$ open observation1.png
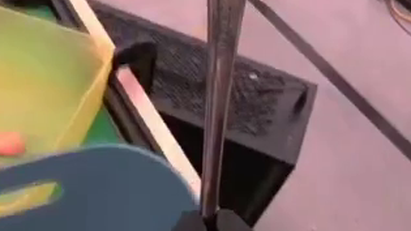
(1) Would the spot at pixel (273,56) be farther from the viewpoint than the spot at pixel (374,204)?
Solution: yep
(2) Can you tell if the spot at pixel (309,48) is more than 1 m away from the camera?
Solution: yep
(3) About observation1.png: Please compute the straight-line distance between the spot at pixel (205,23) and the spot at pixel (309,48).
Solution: The distance from the spot at pixel (205,23) to the spot at pixel (309,48) is 0.48 m.
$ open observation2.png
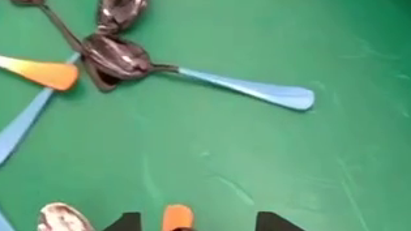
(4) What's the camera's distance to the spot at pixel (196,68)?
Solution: From the lens, the spot at pixel (196,68) is about 0.33 m away.
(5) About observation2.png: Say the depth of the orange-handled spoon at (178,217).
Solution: Looking through the camera, the orange-handled spoon at (178,217) is about 0.27 m away.
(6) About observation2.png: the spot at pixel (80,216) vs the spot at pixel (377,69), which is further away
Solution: Between the spot at pixel (80,216) and the spot at pixel (377,69), the greater distance from the camera belongs to the spot at pixel (377,69).
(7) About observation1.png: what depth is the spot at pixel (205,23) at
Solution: The image puts the spot at pixel (205,23) at a depth of 1.93 m.
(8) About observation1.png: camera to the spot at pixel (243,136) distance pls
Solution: In camera coordinates, the spot at pixel (243,136) has a depth of 0.80 m.
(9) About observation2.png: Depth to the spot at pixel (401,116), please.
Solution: The spot at pixel (401,116) has a depth from the camera of 0.30 m.
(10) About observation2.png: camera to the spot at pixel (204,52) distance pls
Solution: Looking through the camera, the spot at pixel (204,52) is about 0.33 m away.
